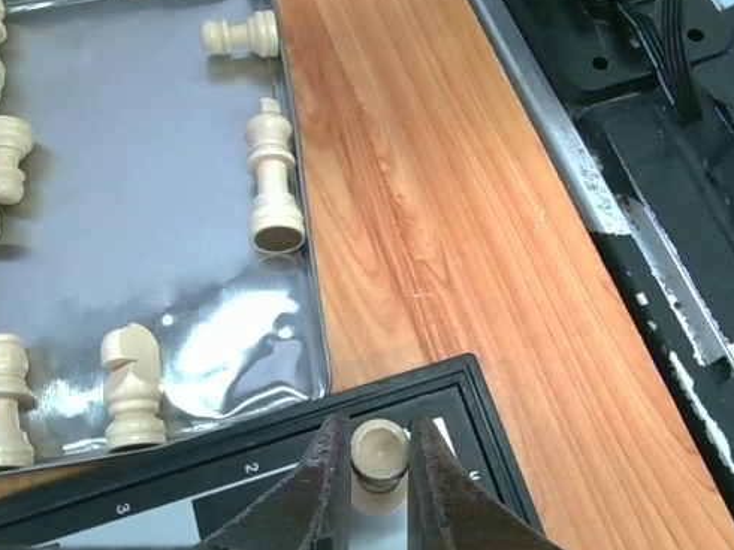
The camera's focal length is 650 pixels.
- the silver tray at (133, 186) L/R of the gripper: left
- measured fingertip distance to the pale pawn at (378, 458): 0.7 cm
- jaw tips to the silver tray at (133, 186) forward along the gripper's axis: 10.8 cm
